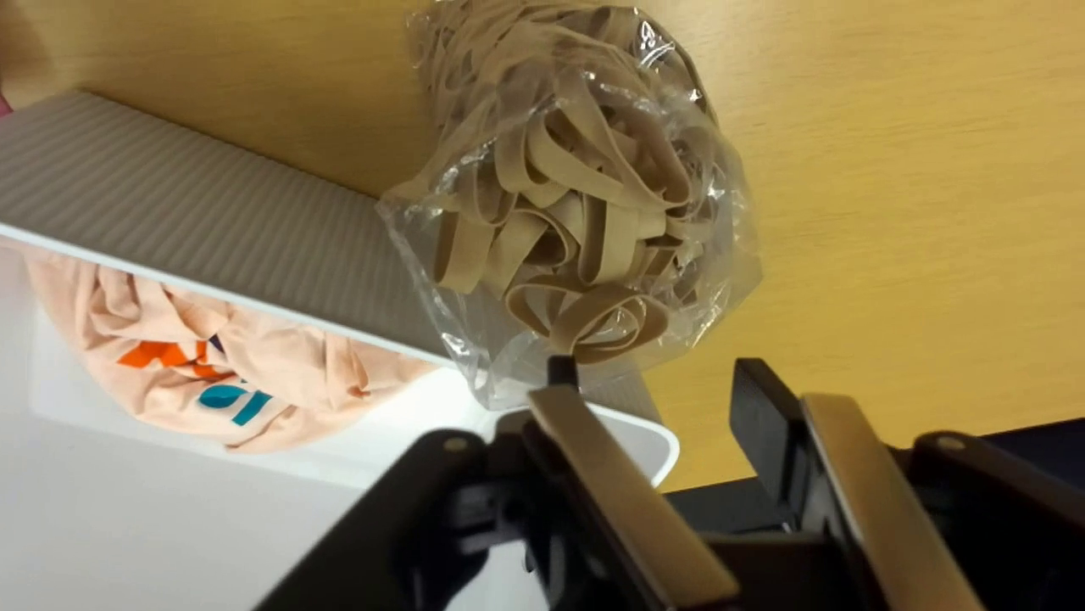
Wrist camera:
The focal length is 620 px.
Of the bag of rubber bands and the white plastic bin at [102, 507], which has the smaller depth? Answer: the bag of rubber bands
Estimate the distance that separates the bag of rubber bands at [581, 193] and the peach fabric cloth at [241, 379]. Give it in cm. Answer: about 31.6 cm
